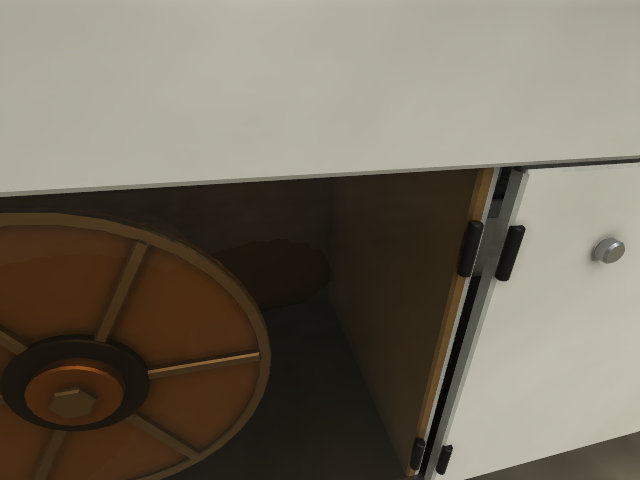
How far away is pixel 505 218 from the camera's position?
288 mm

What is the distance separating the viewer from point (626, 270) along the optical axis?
0.347 metres

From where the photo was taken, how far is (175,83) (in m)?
0.182

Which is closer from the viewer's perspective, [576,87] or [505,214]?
[576,87]

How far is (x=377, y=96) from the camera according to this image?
8.27 inches

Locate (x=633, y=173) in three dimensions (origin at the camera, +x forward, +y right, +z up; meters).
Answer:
(0.289, 0.252, 0.054)

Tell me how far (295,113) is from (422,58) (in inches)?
3.14

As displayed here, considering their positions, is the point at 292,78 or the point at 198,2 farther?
the point at 292,78

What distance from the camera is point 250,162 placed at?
210 mm

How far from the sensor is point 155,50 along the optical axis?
0.174m

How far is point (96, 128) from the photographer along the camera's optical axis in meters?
0.183

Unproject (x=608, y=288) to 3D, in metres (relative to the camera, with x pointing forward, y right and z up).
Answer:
(0.354, 0.284, -0.048)

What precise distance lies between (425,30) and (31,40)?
0.636ft

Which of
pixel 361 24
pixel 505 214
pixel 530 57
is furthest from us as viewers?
pixel 505 214

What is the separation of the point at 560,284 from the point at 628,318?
131 millimetres

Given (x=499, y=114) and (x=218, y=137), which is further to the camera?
(x=499, y=114)

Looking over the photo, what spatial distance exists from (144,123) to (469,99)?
0.191 meters

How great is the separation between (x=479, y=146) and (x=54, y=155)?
0.252 m

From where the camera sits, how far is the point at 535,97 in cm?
23.5

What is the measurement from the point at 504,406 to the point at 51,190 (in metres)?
0.472

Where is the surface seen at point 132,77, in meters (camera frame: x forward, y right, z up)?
(0.177, -0.092, 0.080)

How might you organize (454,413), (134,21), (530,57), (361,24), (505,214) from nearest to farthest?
(134,21), (361,24), (530,57), (505,214), (454,413)

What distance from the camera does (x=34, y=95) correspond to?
0.171 m
